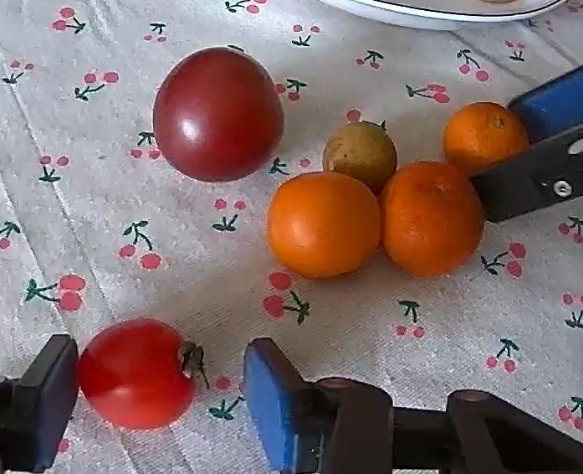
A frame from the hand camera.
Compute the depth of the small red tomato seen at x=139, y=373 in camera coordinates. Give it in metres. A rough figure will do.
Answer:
0.14 m
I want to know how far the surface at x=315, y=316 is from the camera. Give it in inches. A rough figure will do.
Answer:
7 in
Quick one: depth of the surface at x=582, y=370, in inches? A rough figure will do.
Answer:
7 in
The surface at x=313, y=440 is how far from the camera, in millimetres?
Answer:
110 mm
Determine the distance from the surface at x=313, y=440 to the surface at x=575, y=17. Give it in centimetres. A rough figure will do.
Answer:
27 cm
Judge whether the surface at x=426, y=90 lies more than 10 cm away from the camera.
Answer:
Yes
